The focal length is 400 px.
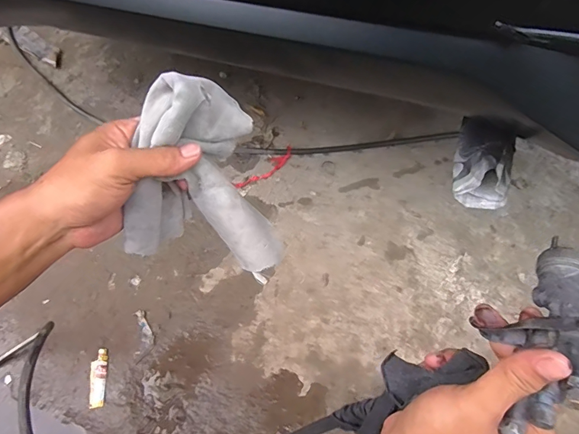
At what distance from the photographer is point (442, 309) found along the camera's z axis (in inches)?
31.92

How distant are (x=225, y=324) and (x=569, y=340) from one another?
2.136ft

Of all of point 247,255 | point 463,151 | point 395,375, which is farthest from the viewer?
point 463,151

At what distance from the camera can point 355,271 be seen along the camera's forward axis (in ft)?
2.867

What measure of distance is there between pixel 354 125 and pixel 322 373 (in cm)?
65.0

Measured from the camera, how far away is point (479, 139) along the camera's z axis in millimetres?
627

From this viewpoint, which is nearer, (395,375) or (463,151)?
(395,375)

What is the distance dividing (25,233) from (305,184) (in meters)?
0.765

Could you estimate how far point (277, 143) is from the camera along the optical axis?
1086 millimetres

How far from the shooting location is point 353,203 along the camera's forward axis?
967 millimetres

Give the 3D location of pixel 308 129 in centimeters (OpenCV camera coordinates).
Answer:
(4.8, -23.6, 110.5)

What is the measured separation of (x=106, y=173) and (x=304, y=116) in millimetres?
884

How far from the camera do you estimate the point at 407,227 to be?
3.014 ft

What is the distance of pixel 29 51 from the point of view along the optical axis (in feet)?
4.315

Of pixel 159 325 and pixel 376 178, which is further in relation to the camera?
pixel 376 178

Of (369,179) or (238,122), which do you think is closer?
(238,122)

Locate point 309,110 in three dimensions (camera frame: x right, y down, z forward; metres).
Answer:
(0.051, -0.290, 1.110)

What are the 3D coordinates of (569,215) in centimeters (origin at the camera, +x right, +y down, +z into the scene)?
(64.4, 0.0, 95.0)

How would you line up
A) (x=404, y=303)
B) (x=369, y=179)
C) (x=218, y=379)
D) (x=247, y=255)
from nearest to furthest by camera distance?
(x=247, y=255) → (x=218, y=379) → (x=404, y=303) → (x=369, y=179)

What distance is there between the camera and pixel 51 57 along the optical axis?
4.250 feet

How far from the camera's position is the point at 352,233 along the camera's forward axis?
3.035ft

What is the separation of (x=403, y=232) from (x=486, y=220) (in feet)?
0.647

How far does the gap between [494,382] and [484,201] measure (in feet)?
1.409
